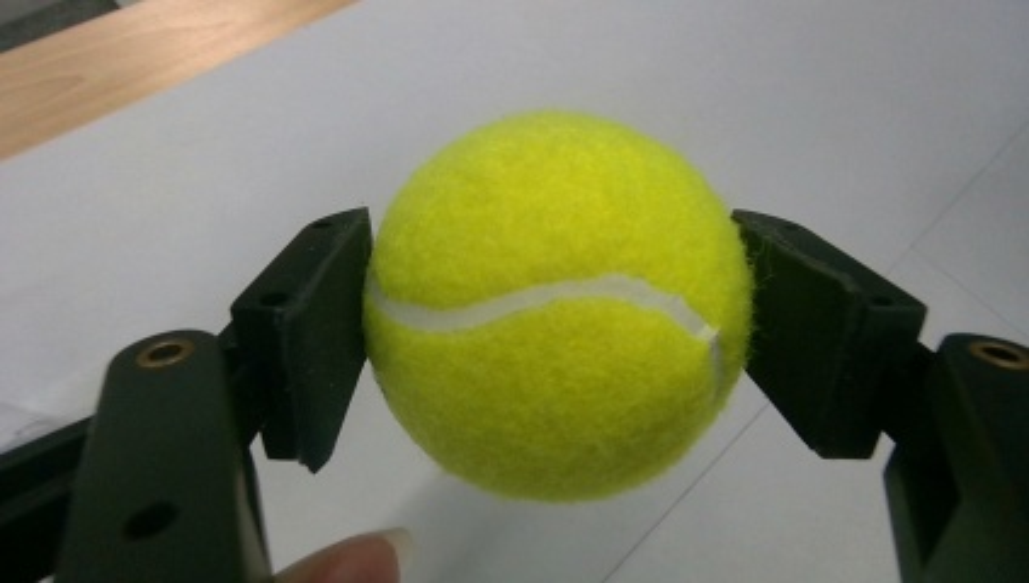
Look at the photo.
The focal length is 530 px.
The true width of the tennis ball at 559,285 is 6.8 centimetres.
